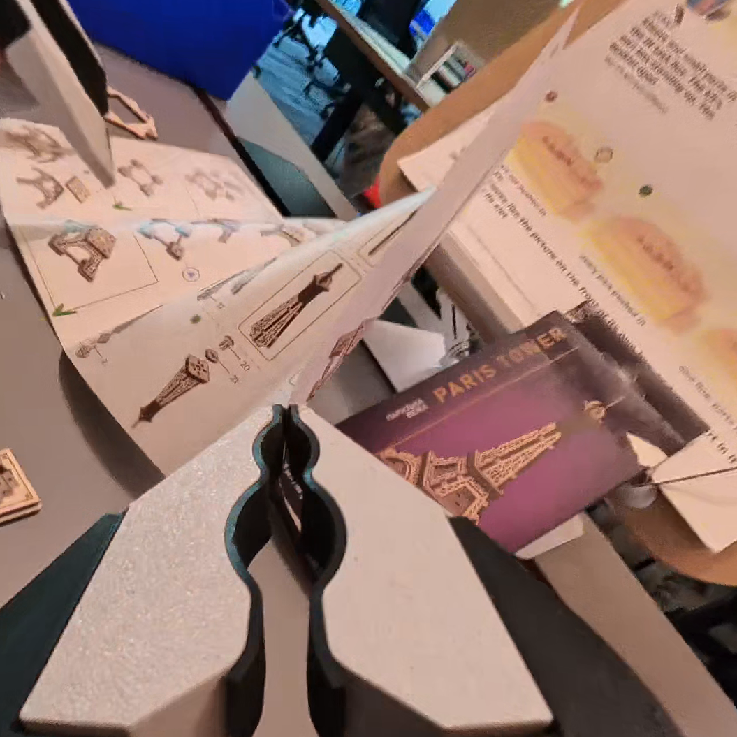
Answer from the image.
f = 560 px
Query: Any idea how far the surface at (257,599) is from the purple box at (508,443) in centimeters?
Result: approx 22.0cm
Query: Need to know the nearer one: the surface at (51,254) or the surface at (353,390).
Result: The nearer one is the surface at (51,254).
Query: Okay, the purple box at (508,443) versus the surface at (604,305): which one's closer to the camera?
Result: I'd say the purple box at (508,443).
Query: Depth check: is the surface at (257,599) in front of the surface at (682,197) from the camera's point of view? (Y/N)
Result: Y
